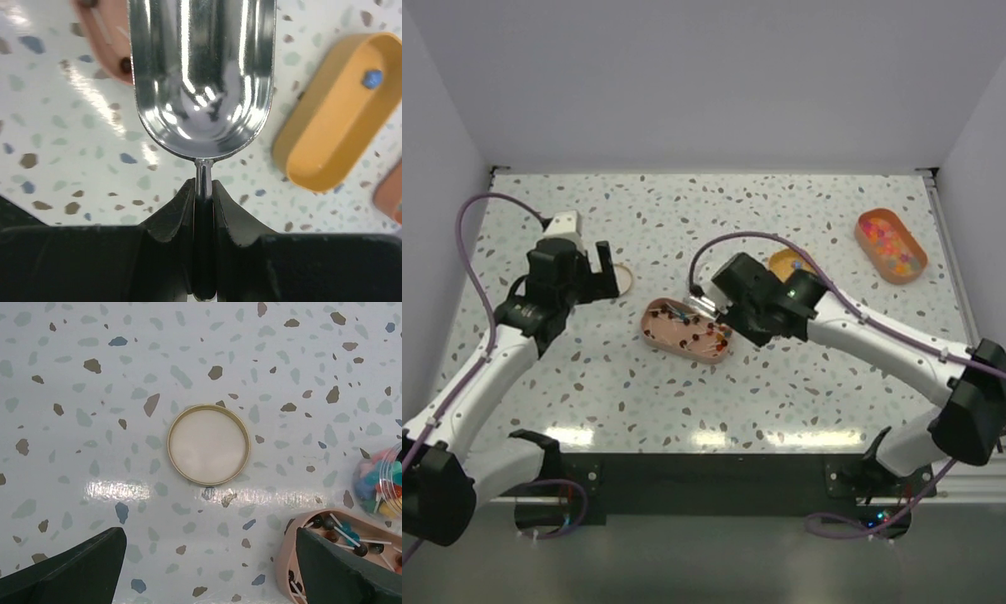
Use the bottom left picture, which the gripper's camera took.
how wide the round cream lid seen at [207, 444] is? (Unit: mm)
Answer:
approximately 88 mm
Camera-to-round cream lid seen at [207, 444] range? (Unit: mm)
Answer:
approximately 313 mm
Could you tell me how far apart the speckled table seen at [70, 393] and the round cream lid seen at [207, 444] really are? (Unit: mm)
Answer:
approximately 151 mm
